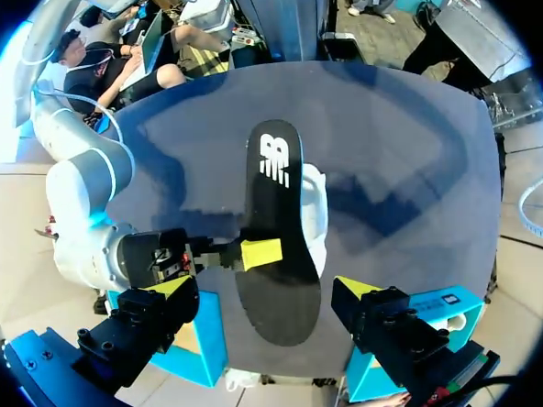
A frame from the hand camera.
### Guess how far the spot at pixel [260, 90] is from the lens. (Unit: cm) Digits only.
44.8

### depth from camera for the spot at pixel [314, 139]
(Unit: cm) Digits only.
43.2

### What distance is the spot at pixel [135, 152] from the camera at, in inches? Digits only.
20.8

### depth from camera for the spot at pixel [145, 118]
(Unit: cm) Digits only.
51.9

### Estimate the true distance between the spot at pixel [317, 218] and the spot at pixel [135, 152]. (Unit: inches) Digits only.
24.1

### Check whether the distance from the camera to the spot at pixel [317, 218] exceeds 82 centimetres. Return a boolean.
False

